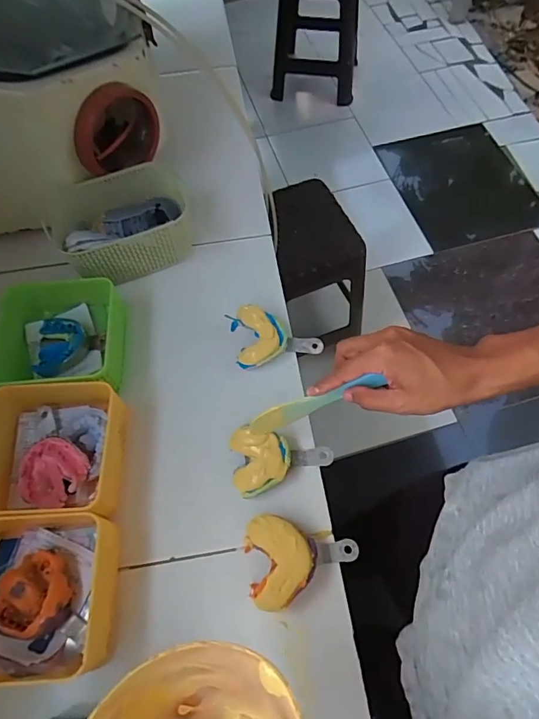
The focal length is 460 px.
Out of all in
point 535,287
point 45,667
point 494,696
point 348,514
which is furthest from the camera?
point 535,287

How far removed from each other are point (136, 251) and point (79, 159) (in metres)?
0.141

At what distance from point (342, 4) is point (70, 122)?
1874mm

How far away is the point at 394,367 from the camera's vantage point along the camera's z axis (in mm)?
391

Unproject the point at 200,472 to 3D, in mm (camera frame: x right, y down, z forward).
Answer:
(-81, 133, 538)

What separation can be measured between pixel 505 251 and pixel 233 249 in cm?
133.2

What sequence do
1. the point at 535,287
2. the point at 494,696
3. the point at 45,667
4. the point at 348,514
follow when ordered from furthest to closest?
the point at 535,287, the point at 348,514, the point at 45,667, the point at 494,696

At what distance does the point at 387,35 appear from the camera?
229.2 cm

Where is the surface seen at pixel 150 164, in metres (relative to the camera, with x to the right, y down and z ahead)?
(-0.155, -0.254, 0.596)

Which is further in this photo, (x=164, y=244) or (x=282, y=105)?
(x=282, y=105)

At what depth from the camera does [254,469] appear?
0.471 metres

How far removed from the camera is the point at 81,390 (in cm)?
49.4

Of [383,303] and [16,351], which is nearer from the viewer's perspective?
[16,351]

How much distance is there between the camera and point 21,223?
0.632 meters

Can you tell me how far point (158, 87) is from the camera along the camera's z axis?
1.991 feet

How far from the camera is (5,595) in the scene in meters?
0.424

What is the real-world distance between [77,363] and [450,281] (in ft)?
4.436

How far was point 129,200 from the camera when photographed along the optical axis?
0.630 meters

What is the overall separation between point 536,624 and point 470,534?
11.5cm

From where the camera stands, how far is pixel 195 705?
0.962 feet

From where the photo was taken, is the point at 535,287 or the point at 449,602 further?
the point at 535,287

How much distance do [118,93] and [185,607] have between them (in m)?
0.594

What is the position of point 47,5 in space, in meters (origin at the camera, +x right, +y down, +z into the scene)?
(-0.268, -0.427, 0.550)
